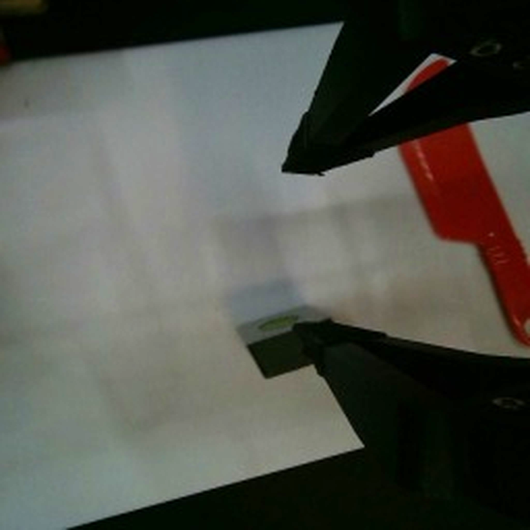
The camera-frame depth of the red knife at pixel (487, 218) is 22.3 centimeters.
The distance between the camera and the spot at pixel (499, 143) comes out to 22.1 centimeters.
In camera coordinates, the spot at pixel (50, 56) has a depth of 17.9 centimeters.
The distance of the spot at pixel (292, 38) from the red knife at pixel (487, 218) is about 15.0 centimeters.
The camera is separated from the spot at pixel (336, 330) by 13.3 centimeters.
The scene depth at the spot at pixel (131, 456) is 19.5 centimeters.
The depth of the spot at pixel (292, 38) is 19.6 centimeters.
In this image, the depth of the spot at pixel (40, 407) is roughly 18.6 centimeters.
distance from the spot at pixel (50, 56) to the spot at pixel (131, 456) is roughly 23.5 centimeters
